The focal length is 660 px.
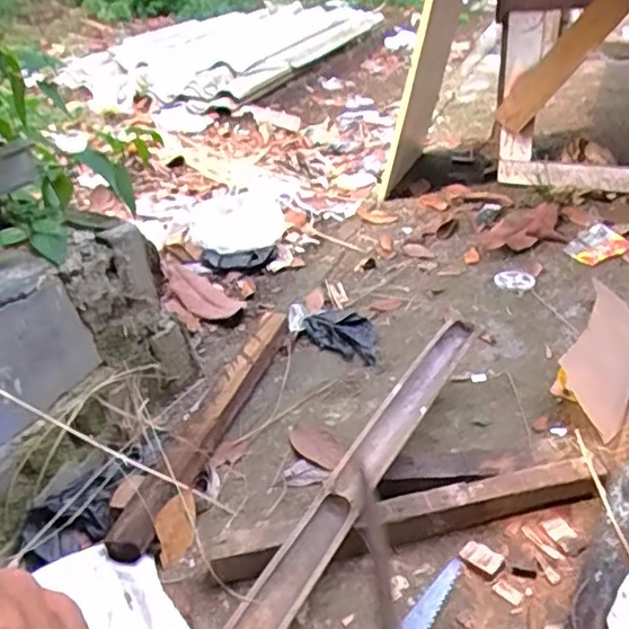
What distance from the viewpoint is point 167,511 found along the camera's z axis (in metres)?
1.045

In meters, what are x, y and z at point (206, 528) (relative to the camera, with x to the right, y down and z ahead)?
(-0.177, 0.352, 1.087)

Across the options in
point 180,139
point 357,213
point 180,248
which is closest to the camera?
point 180,248

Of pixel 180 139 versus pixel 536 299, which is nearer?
pixel 536 299

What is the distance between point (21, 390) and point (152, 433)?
294 millimetres

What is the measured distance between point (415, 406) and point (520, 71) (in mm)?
1296

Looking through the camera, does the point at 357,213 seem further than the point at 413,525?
Yes

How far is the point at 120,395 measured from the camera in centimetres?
124.9

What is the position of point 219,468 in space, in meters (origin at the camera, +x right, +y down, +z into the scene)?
(-0.171, 0.277, 1.189)

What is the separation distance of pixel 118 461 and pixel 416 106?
4.699 ft

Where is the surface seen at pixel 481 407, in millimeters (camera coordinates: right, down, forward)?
(327, 182, 1291)

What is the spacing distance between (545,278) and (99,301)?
110.1cm

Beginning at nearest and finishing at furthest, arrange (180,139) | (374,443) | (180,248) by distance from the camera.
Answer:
(374,443) < (180,248) < (180,139)

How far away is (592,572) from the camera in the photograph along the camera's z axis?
2.947 ft

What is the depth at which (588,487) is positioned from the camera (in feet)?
3.440

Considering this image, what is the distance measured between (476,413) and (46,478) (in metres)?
0.786

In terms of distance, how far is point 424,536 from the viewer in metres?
1.019

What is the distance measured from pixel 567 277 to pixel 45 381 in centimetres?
127.0

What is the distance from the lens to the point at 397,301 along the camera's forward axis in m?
1.650

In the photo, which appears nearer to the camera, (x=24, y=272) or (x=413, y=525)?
(x=413, y=525)

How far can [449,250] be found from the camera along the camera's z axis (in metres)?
1.852

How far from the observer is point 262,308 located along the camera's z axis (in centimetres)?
166.3

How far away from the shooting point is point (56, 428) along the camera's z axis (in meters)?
1.126
